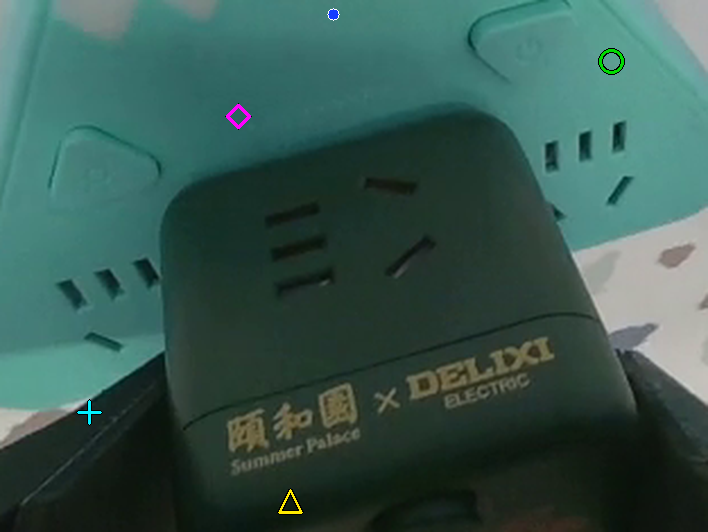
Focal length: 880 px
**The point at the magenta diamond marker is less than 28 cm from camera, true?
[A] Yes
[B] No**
A

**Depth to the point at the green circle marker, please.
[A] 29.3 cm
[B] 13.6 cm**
B

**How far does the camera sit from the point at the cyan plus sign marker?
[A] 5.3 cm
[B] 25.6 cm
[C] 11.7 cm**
C

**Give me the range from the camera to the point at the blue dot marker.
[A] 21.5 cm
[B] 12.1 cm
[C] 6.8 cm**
B

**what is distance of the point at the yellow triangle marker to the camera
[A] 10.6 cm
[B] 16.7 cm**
A

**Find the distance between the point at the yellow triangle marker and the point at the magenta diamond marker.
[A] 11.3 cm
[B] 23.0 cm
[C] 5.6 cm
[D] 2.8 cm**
C

